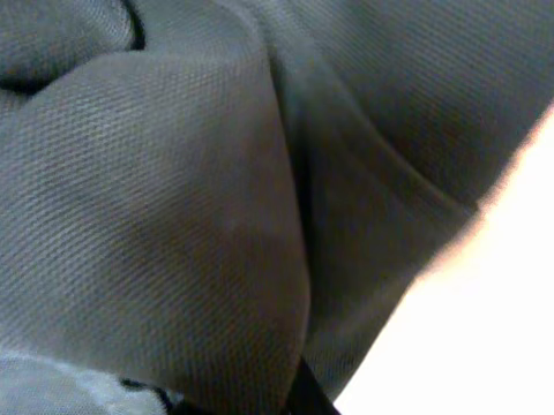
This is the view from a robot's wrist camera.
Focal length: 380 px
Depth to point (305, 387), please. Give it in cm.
6.2 cm
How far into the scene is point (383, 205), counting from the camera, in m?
0.110 m
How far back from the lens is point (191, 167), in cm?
9.0 cm
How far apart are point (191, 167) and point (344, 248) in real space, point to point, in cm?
5.2 cm
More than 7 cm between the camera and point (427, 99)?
yes
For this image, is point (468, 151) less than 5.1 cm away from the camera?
no
